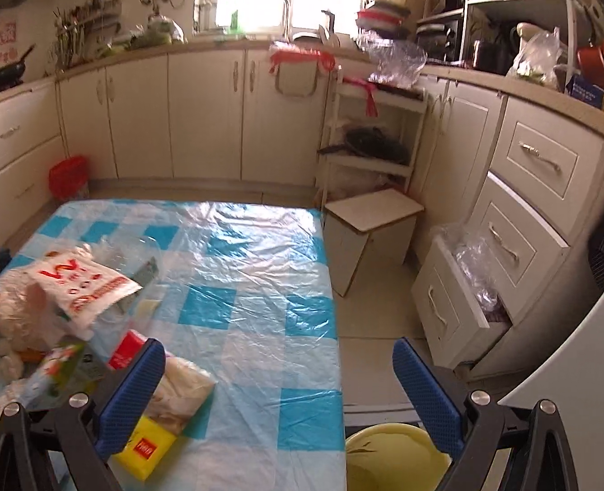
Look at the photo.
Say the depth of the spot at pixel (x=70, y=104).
98.4cm
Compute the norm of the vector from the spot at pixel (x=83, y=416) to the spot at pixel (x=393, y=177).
119.1cm
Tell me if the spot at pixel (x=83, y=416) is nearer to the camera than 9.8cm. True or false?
true
